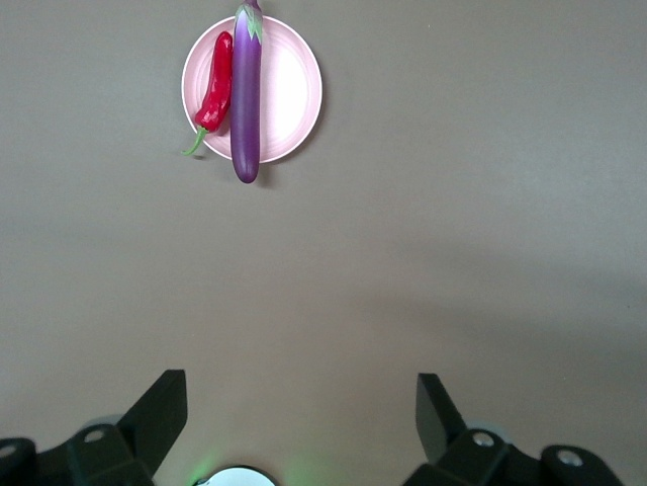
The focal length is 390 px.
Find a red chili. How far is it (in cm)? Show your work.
Position in the image: (209, 116)
Edge pixels: (202, 142), (232, 41)
Span in pixels = sqrt((232 - 202)^2 + (142 - 41)^2) = 105 px
Actual span: about 14.1 cm
Distance = focal length * actual span / span in pixels = 390 * 14.1 / 105 = 52.4 cm
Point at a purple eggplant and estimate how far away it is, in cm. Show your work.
Position in the image: (248, 27)
Edge pixels: (232, 91), (259, 91)
Span in pixels = 259 - 232 = 27 px
Actual span: about 3.6 cm
Distance = focal length * actual span / span in pixels = 390 * 3.6 / 27 = 52.0 cm
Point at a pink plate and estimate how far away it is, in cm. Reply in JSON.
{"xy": [290, 75], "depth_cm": 55.1}
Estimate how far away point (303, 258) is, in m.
0.61
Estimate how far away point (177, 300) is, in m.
0.63
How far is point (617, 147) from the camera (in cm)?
55.6
